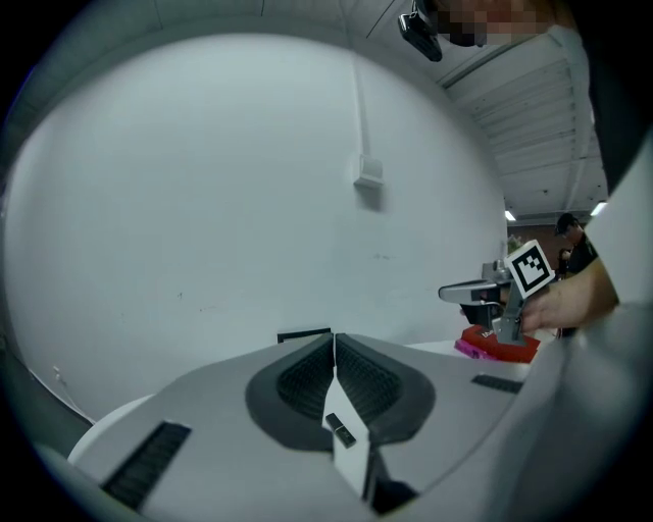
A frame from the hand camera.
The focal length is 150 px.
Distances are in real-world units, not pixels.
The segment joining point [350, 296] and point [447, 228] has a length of 58.6 centimeters.
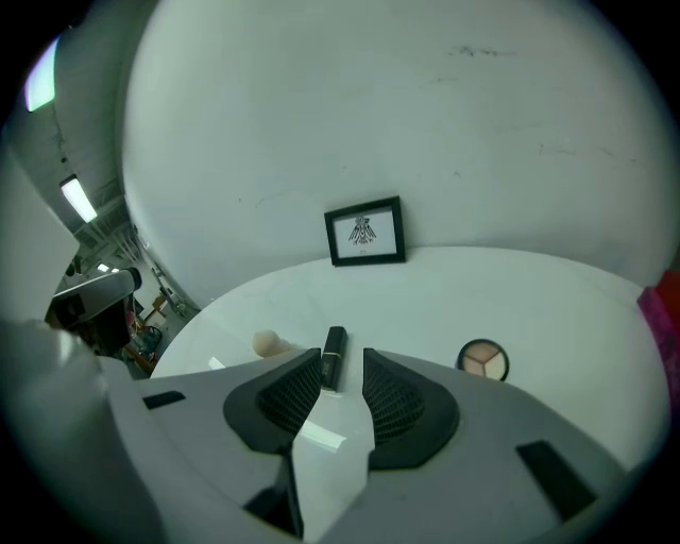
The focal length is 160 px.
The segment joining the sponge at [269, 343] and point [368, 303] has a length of 14.6 centimeters.
